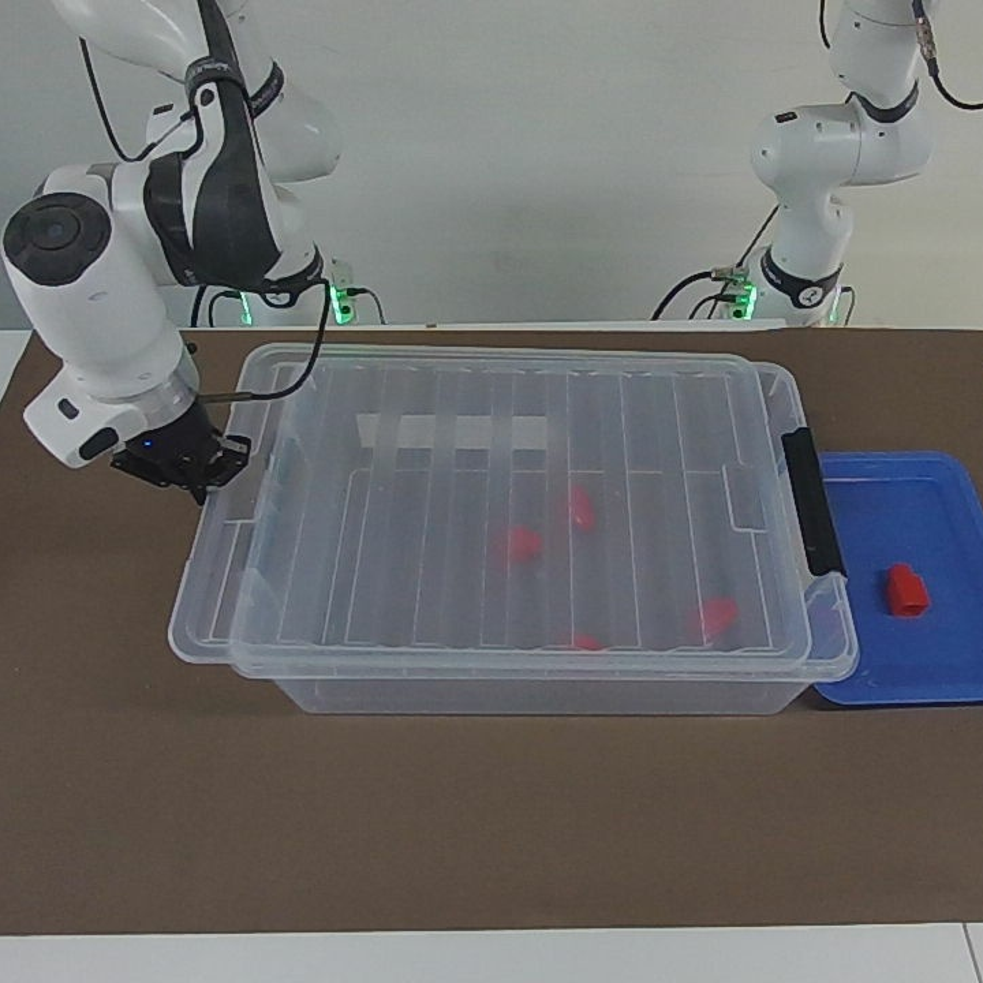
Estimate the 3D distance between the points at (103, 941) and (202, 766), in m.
0.169
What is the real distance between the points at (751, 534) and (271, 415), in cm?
52.4
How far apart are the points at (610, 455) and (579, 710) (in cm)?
27.8
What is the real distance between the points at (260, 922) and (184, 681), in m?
0.270
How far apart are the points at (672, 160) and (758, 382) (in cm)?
95.1
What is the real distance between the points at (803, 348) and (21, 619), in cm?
107.6
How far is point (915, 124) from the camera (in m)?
1.096
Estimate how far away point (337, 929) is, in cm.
78.0
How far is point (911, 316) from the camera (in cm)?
211.0
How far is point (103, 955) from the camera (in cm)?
76.5
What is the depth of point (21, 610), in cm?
96.5
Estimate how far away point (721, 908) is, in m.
0.794
